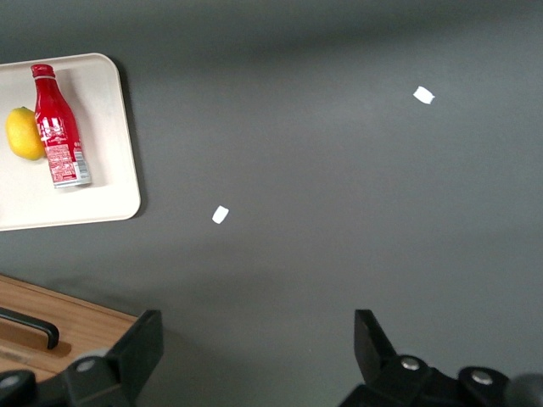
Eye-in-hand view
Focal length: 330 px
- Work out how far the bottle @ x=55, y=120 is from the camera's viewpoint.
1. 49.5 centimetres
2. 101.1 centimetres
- 1.
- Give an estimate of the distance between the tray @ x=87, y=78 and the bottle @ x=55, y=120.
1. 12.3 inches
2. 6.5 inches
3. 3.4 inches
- 3.
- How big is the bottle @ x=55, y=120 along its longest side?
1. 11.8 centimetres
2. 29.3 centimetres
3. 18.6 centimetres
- 3.
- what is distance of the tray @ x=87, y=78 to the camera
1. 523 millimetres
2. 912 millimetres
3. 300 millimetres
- 1.
